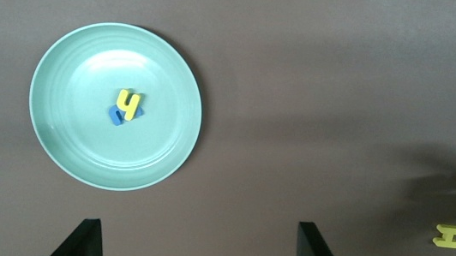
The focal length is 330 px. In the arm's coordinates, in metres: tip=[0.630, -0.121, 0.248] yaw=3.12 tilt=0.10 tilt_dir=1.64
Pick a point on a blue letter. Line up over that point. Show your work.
Blue letter: pixel (114, 116)
Spot straight below the gripper: (210, 123)
Error right in the picture ≈ -0.115 m
Error up in the picture ≈ 0.014 m
Picture right, in the arm's axes = (cos(yaw), sin(yaw)) = (cos(3.12), sin(3.12)) = (-1.000, 0.022)
Picture up, in the arm's axes = (-sin(yaw), cos(yaw)) = (-0.022, -1.000)
Move = error right × picture right + error up × picture up = -0.115 × (-1.000, 0.022) + 0.014 × (-0.022, -1.000) = (0.115, -0.017) m
Goal = tip + move = (0.630, -0.121) + (0.115, -0.017) = (0.745, -0.138) m
Length of the move = √(0.115² + (-0.017)²) = 0.116 m
Lined up before the move (within 0.02 m)? 0.116 ≥ 0.02, so no
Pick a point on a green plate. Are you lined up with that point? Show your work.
Green plate: pixel (74, 135)
Spot straight below the gripper: (210, 123)
Error right in the picture ≈ -0.169 m
Error up in the picture ≈ -0.011 m
Picture right, in the arm's axes = (cos(yaw), sin(yaw)) = (cos(3.12), sin(3.12)) = (-1.000, 0.022)
Picture up, in the arm's axes = (-sin(yaw), cos(yaw)) = (-0.022, -1.000)
Move = error right × picture right + error up × picture up = -0.169 × (-1.000, 0.022) + (-0.011) × (-0.022, -1.000) = (0.169, 0.007) m
Goal = tip + move = (0.630, -0.121) + (0.169, 0.007) = (0.799, -0.114) m
Length of the move = √(0.169² + 0.007²) = 0.169 m
Lined up (within 0.02 m)? 0.169 ≥ 0.02, so no
